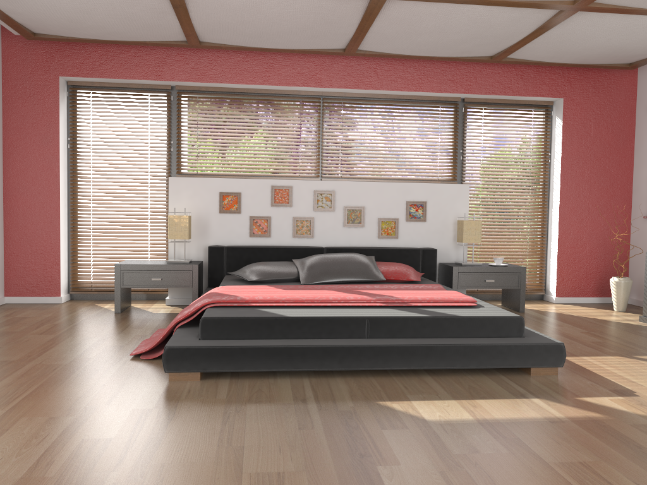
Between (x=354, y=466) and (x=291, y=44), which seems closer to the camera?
(x=354, y=466)

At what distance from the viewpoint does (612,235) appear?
5.43 m

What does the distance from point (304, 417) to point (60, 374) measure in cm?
145

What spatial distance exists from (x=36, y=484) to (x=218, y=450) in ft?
1.96

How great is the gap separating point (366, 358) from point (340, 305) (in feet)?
1.86

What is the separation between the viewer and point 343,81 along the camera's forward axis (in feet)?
17.9

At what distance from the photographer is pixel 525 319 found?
486 centimetres

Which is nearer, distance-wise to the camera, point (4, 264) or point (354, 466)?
point (354, 466)

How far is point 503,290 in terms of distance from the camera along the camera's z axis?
5533 millimetres

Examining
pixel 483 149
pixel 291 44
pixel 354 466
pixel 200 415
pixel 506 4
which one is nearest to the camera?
pixel 354 466

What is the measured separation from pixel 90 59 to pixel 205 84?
3.46 ft

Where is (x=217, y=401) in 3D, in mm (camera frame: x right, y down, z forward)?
(-494, 740, 2600)

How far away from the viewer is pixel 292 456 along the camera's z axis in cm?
203

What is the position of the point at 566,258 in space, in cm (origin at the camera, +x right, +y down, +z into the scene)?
(251, 17, 579)

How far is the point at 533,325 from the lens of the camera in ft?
15.0

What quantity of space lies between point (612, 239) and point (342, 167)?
9.57ft

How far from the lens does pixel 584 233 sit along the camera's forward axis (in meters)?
5.80

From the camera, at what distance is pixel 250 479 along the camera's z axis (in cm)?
185

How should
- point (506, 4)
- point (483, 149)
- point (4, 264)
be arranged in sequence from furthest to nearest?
point (483, 149)
point (4, 264)
point (506, 4)

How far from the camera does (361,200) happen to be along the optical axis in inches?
213

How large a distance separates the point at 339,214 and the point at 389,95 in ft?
4.40

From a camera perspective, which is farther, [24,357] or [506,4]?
[506,4]

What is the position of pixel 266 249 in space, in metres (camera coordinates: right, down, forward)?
(-0.52, 0.07, 5.16)
